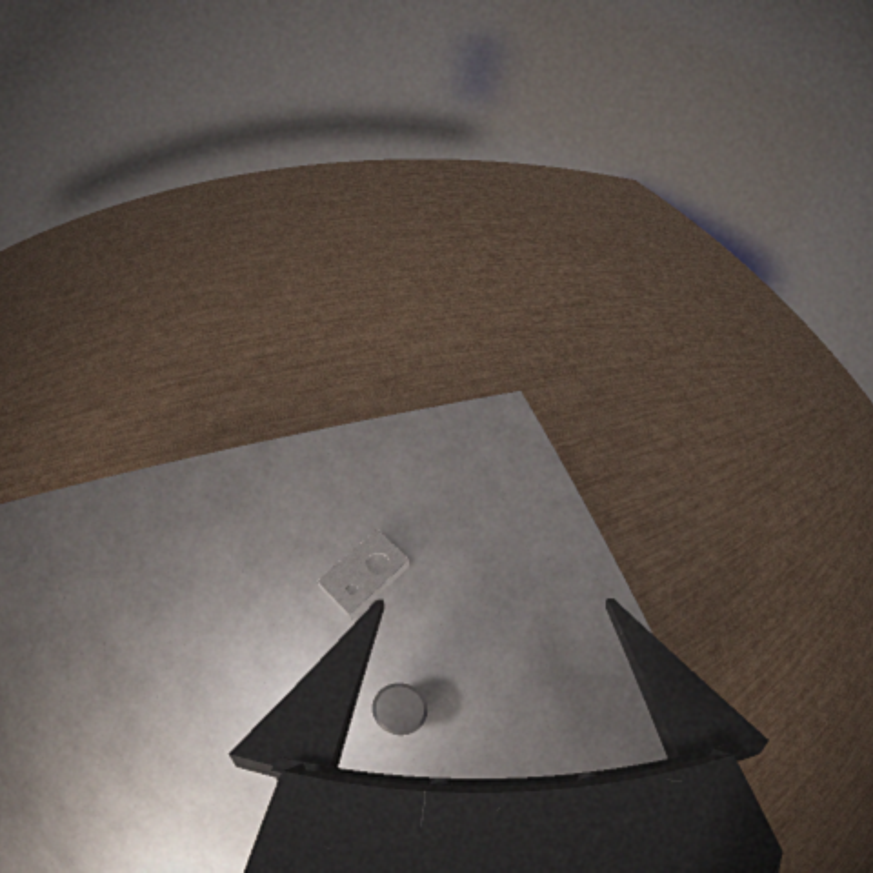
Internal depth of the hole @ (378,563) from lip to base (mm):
6
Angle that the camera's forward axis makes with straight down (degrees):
37
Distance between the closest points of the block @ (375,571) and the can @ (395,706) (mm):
104
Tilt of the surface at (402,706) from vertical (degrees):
90
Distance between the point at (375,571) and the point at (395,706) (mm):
206
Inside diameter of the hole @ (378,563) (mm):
30
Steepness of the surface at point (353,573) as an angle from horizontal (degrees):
1
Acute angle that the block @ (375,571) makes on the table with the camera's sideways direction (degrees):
47
